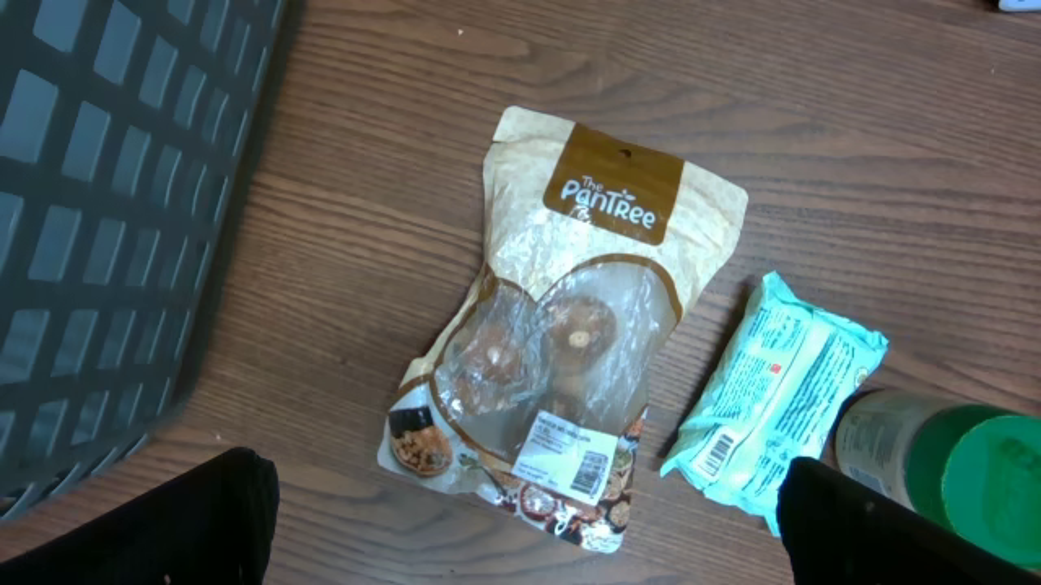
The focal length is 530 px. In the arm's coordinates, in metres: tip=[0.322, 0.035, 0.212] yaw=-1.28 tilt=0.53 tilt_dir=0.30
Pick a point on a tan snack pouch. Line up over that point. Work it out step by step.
Tan snack pouch: at (612, 220)
Going straight down, the gripper lands at: (521, 383)
Gap right in the picture: about 0.048 m
Gap up in the picture: about 0.089 m
Picture right, in the arm's axes = (cos(yaw), sin(yaw)) = (cos(-1.28), sin(-1.28)) = (0.287, -0.958)
Picture up, in the arm's axes = (-sin(yaw), cos(yaw)) = (0.958, 0.287)
Move = gap right * picture right + gap up * picture up = 0.048 * (0.287, -0.958) + 0.089 * (0.958, 0.287) = (0.099, -0.020) m
New position = tip + move = (0.322, 0.035) + (0.099, -0.020) = (0.421, 0.015) m
Distance to move = sqrt(0.099^2 + (-0.020)^2) = 0.101 m
Already lined up (within 0.02 m)? 0.101 >= 0.02, so no
